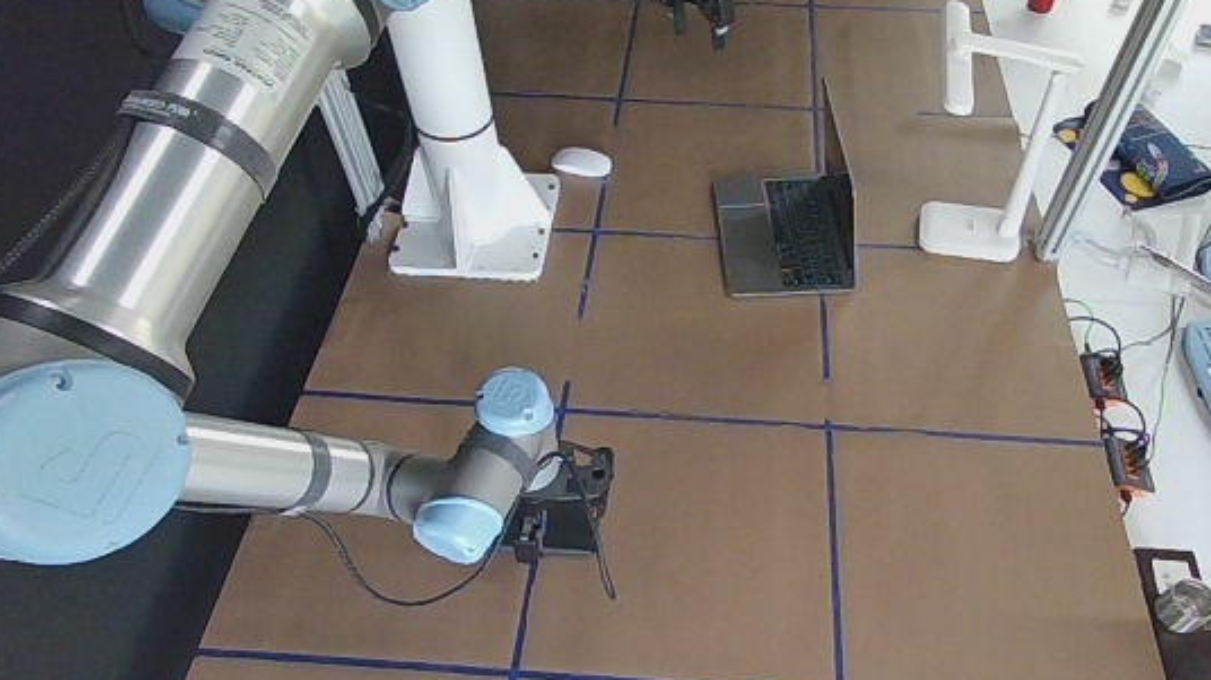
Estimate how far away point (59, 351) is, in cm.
45.2
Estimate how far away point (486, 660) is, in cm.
103.2
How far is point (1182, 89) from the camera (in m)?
1.927
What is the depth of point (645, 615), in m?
1.066
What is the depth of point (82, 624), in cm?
96.4
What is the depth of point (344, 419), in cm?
124.2
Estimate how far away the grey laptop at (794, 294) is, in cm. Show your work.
Real span ~ 20.5 cm
Edges: (733, 297), (855, 290)
Span in pixels = sqrt((855 - 733)**2 + (297 - 290)**2) = 122 px
Focal length ~ 830 px
Depth = focal length * real span / span in pixels = 830 * 20.5 / 122 = 139.5 cm
